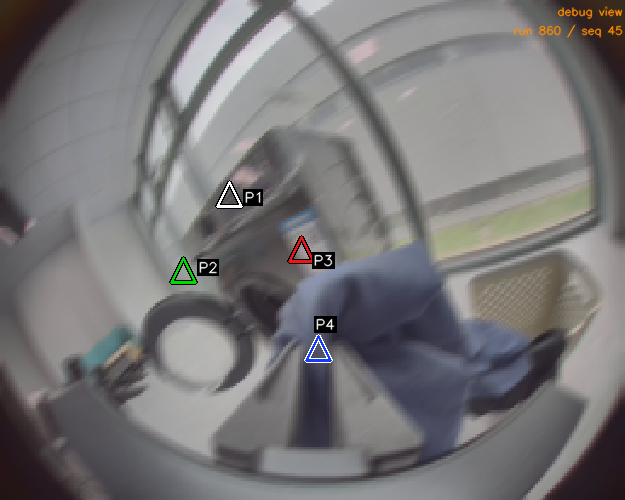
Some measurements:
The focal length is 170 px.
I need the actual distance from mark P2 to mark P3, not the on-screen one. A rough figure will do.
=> approx. 3.59 meters
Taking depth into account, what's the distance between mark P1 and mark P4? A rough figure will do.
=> approx. 0.30 meters
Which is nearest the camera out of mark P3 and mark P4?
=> mark P4
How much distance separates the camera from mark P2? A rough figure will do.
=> approx. 2.79 meters
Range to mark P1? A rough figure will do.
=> approx. 0.29 meters
